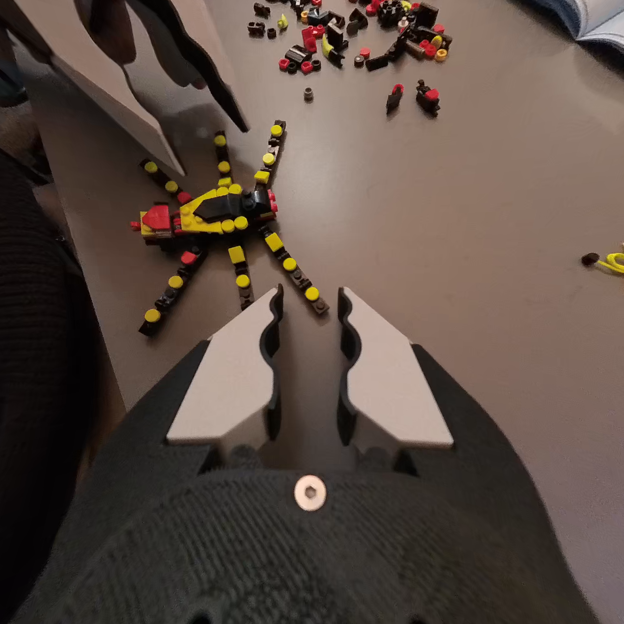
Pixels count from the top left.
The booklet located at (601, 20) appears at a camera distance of 202 mm.
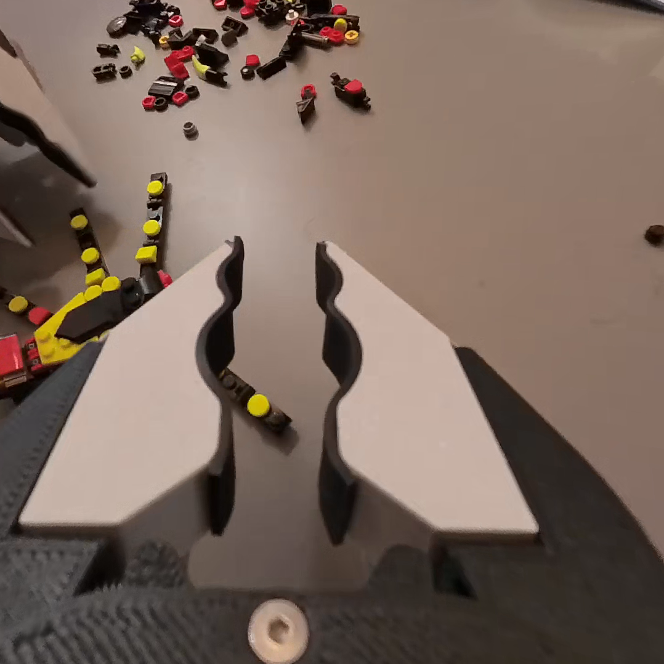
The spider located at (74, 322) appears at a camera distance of 192 mm.
